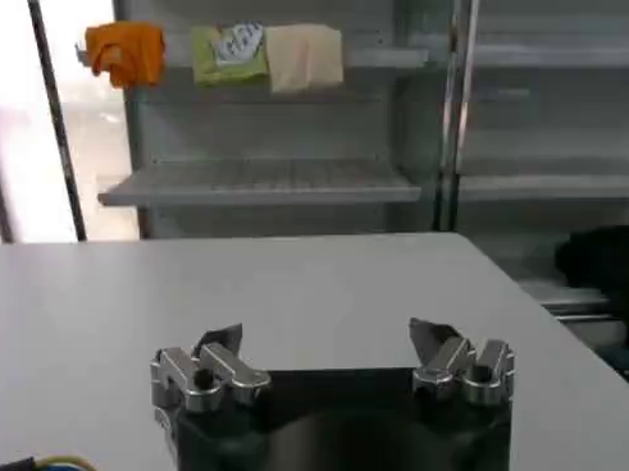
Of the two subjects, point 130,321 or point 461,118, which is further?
point 461,118

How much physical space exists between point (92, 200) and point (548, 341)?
6.007 feet

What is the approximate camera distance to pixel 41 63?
96.8 cm

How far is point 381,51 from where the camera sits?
1.12 metres

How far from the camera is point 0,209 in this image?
1.81 m

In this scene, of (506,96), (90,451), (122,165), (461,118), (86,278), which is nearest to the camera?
(90,451)

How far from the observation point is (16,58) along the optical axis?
1622 mm

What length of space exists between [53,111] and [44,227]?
1047 millimetres

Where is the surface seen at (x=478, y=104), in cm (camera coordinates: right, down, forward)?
(58.6, -46.8, 151.2)

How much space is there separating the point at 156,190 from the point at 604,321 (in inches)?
53.88

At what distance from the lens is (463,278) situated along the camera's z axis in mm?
534

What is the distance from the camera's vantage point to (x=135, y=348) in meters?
0.40

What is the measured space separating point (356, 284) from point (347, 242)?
141mm

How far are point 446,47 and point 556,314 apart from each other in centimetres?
84.9

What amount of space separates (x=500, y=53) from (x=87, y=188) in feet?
5.29

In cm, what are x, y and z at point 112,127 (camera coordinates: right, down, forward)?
(-80.2, -42.8, 168.8)

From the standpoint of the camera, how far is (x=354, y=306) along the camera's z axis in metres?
0.47

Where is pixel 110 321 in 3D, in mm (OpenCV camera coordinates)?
(-213, 91, 443)

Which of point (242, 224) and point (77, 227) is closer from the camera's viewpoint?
point (77, 227)

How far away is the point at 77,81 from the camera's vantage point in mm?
1637

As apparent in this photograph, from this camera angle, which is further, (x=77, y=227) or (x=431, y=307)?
(x=77, y=227)

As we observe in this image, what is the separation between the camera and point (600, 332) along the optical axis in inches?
49.15

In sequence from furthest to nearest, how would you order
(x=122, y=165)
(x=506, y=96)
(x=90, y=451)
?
1. (x=122, y=165)
2. (x=506, y=96)
3. (x=90, y=451)
